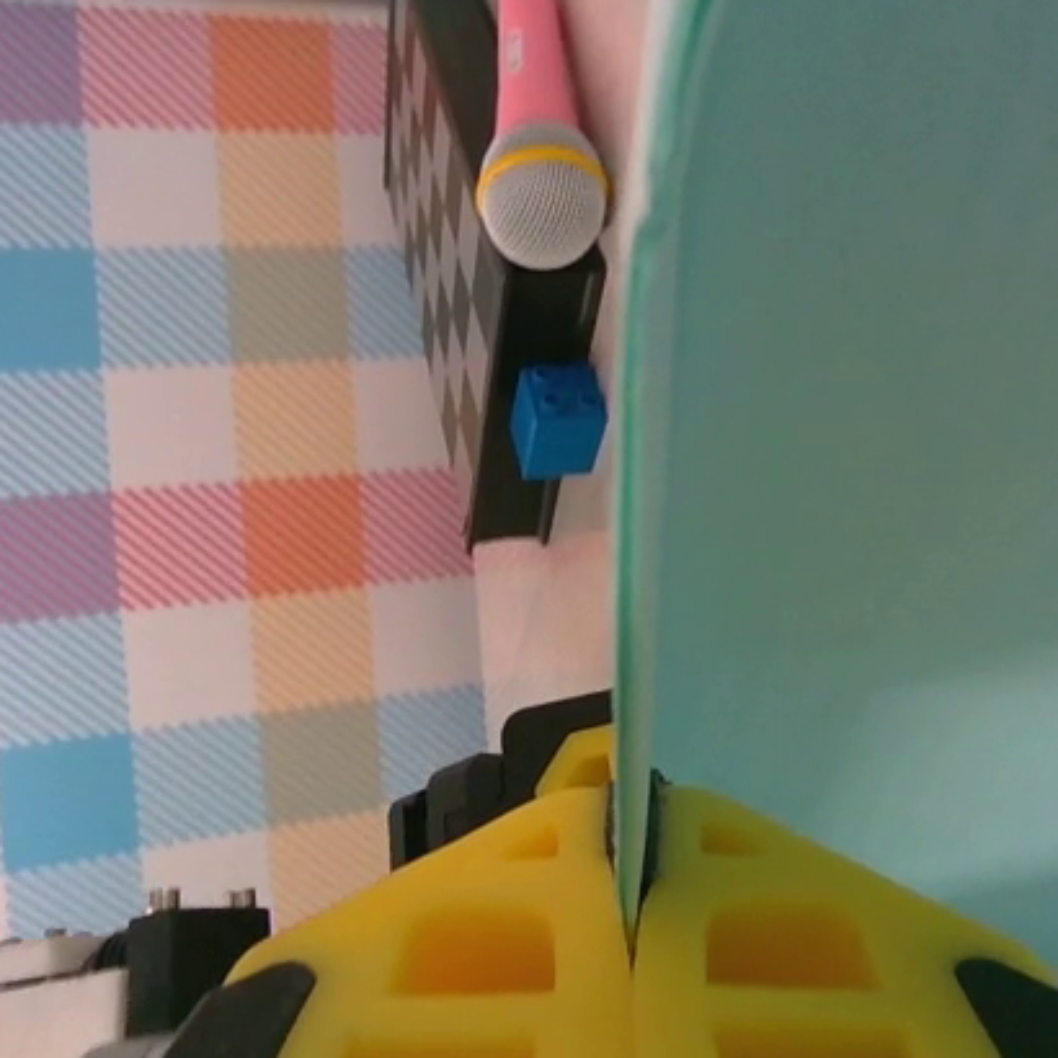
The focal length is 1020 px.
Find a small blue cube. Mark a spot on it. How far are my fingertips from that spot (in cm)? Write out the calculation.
Where the fingertips would meet: at (631, 850), depth ≈ 9.3 cm
Small blue cube: at (561, 419), depth ≈ 42.5 cm
Forward = object depth − fingertip depth = 42.5 − 9.3 = 33.2 cm
Right of the fingertips ≈ -2.4 cm
Down from the fingertips ≈ -5.5 cm
Distance = √(forward² + right² + down²) = √(33.2² + (-2.4)² + (-5.5)²) = 33.7 cm
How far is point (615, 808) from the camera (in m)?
0.074
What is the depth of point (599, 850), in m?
0.077
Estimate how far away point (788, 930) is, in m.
0.069
